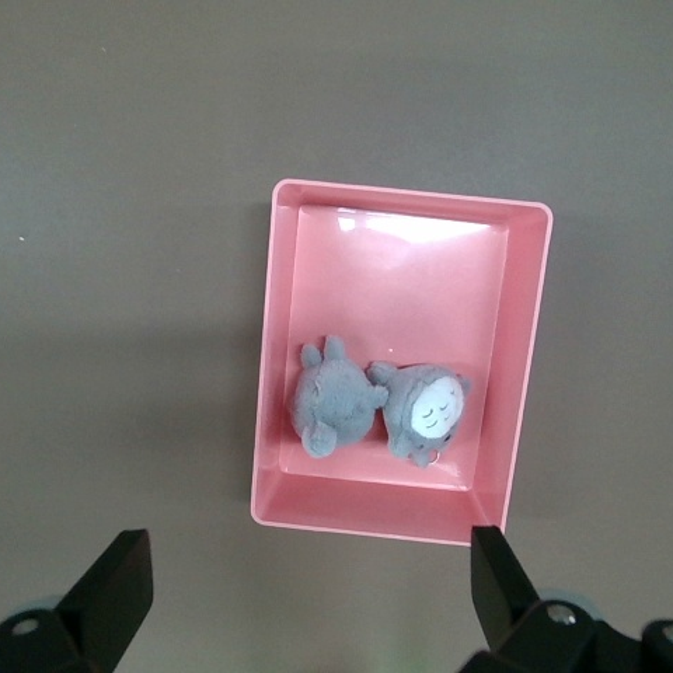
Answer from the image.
> When the pale grey plush toy located at 425,400 is moved to the pink rectangular plastic bin located at 419,276, is the motion up or down in the image?
Up
> If the robot picked up the grey-blue plush toy located at 335,400, which way would it have to carry it in the image to reach the pink rectangular plastic bin located at 419,276, down or up?
Up
> Does the grey-blue plush toy located at 335,400 exceed the width that fits between gripper fingers opened to 210 millimetres?
Nope
